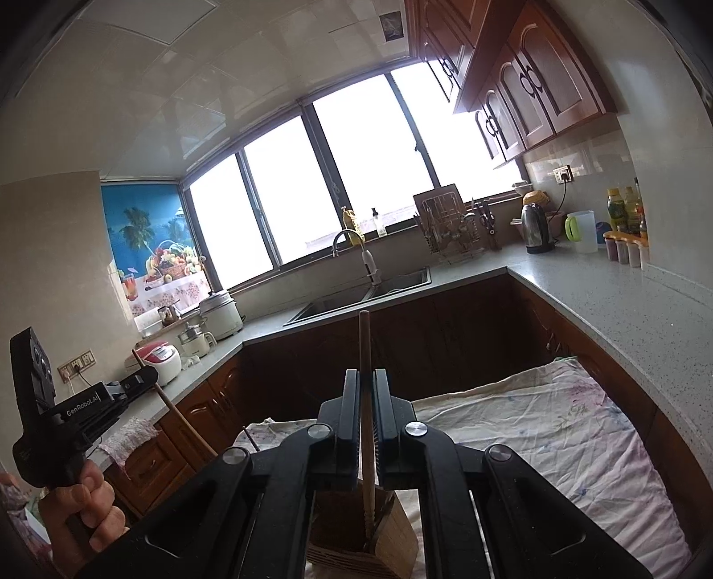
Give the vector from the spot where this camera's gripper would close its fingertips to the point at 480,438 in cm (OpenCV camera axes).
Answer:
(19.2, 18.2, 25.4)

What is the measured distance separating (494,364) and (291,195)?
1.776 metres

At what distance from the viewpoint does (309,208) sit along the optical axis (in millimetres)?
1927

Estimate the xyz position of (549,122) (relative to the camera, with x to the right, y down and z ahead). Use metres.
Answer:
(0.642, -0.627, 0.615)

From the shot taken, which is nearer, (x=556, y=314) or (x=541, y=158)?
(x=556, y=314)

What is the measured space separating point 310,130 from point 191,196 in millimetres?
1274

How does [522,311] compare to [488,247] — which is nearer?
[522,311]

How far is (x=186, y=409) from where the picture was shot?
969 mm

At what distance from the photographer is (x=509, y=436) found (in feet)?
1.177

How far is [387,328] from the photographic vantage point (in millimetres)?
1260

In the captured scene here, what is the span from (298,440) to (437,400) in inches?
19.04

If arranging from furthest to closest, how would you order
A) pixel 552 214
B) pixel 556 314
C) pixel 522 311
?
1. pixel 552 214
2. pixel 522 311
3. pixel 556 314

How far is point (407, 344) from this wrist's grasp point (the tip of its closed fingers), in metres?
1.165

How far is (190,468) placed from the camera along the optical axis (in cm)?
86.1

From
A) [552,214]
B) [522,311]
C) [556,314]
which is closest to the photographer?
[556,314]

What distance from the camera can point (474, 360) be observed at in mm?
1215

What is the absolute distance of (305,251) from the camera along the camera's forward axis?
2.032 metres

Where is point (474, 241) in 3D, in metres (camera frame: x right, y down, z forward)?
(0.623, -0.359, 1.413)

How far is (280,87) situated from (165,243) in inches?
58.24

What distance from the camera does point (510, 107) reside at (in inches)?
32.40

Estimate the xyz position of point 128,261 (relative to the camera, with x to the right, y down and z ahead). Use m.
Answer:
(-1.629, -0.306, 1.377)

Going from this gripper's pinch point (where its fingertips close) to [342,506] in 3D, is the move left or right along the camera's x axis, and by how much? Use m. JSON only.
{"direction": "left", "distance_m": 0.022}

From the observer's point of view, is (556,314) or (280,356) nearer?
(556,314)

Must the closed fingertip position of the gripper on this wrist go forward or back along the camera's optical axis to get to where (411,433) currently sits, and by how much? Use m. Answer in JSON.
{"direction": "back", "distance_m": 0.053}

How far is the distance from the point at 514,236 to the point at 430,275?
2.079 ft

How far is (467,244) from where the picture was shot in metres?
1.432

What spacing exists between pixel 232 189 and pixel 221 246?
514mm
